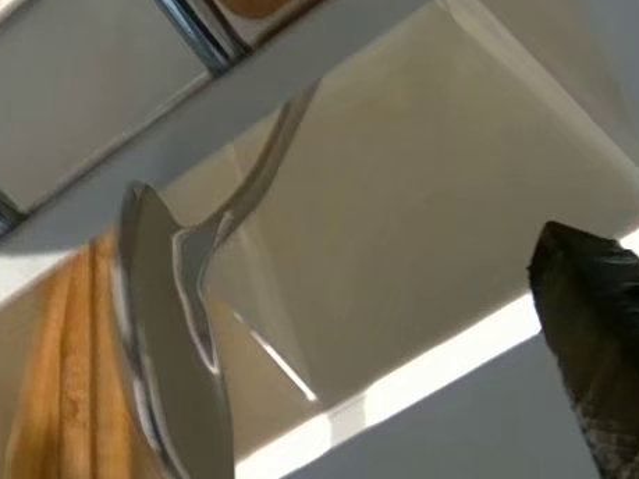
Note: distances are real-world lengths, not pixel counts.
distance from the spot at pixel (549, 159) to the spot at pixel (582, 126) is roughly 0.9 centimeters
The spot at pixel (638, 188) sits 18.1 centimeters from the camera.
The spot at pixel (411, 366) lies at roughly 18.5 centimeters from the camera.
